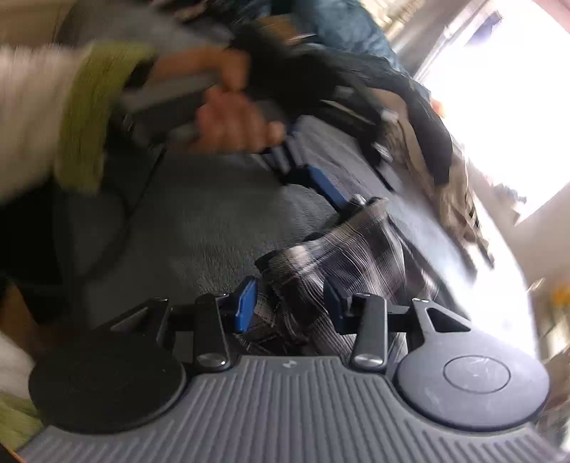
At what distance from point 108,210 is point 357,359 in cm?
20.1

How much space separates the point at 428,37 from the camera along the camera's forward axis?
5.833ft

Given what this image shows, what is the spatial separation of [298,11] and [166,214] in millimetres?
771

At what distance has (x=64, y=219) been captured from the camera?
14.8 centimetres

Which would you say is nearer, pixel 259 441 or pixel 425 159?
pixel 259 441

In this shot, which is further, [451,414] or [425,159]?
[425,159]

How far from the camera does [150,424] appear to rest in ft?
0.13

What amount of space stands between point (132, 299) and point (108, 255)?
0.04 m

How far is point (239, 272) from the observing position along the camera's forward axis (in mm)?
217

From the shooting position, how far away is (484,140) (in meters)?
2.05

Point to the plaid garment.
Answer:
[341, 256]

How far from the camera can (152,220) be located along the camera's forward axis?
19.5 cm

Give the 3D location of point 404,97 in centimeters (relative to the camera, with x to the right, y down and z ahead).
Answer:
(28.2, -30.9, 55.3)

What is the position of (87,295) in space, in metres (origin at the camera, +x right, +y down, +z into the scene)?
(-0.132, 0.047, 0.135)

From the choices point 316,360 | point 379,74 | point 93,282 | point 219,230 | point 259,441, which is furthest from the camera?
point 379,74

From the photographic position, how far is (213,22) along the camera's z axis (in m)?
0.50

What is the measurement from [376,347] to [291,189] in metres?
0.27

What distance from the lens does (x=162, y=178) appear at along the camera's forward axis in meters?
0.22
